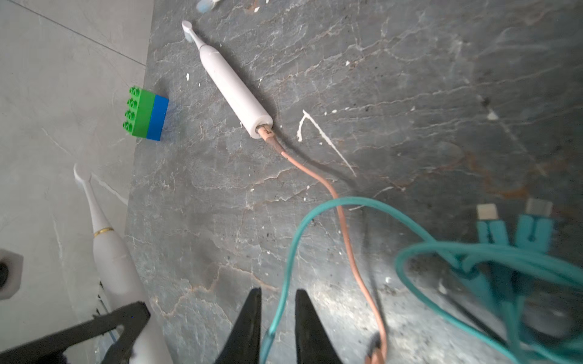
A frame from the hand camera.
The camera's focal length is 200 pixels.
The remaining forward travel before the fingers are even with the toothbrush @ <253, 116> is 0.122 m.
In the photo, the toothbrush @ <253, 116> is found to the left of the gripper.
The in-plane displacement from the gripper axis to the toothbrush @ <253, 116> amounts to 0.025 m left and 0.056 m up.
